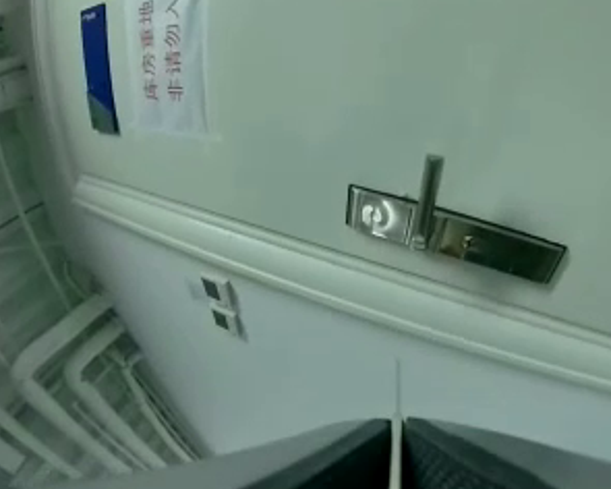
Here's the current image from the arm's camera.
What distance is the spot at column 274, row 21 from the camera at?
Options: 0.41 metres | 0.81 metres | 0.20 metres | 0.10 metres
0.41 metres
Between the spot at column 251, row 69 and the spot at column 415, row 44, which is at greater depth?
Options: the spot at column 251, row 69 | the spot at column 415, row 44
the spot at column 251, row 69
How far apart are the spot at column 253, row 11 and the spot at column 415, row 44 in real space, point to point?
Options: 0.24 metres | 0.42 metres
0.24 metres
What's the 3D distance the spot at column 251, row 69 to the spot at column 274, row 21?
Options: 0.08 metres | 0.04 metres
0.08 metres
